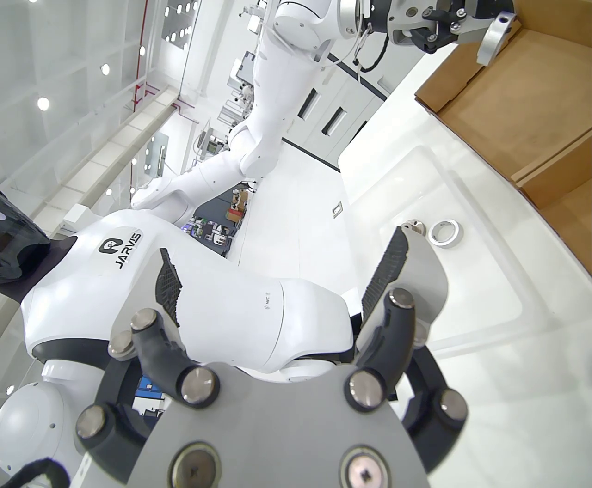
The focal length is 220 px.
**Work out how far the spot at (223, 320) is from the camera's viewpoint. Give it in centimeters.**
About 42.0 cm

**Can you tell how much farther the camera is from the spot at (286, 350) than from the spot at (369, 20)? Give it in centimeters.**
About 21.0 cm

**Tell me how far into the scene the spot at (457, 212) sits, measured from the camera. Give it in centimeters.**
About 36.1 cm

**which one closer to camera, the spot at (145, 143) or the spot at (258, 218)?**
The spot at (258, 218)

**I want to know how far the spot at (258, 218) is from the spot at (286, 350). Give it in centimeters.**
About 387.7 cm

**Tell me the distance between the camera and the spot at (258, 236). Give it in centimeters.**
About 389.0 cm

